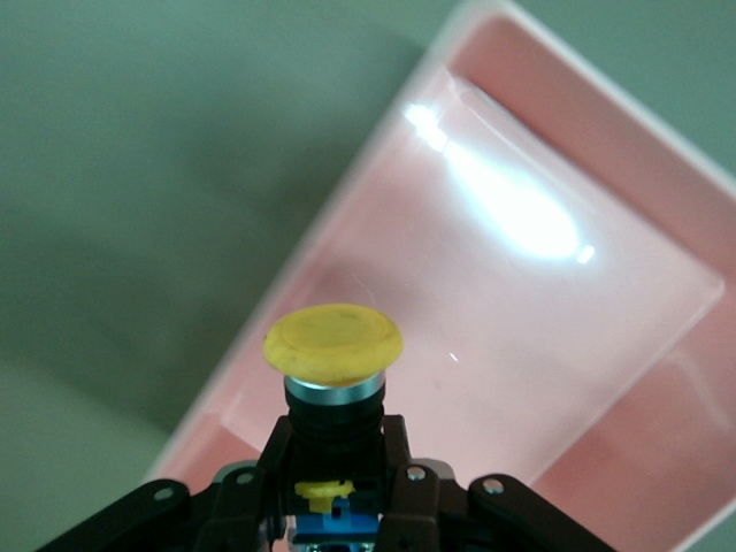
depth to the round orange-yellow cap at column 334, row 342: 134 millimetres
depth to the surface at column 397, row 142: 272 millimetres
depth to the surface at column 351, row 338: 136 millimetres
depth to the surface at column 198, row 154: 288 millimetres
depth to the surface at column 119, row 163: 294 millimetres
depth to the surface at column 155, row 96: 280 millimetres
